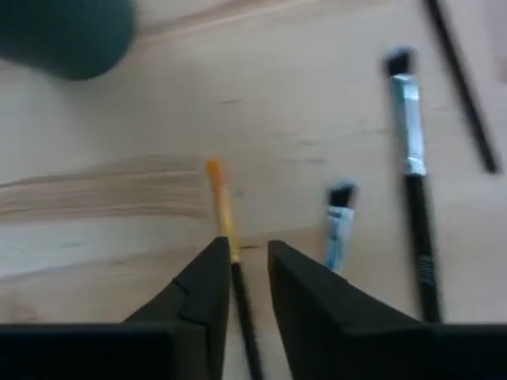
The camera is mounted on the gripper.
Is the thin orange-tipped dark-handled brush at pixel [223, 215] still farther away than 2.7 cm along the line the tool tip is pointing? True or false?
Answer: True
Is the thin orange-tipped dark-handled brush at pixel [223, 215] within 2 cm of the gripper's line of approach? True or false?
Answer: True
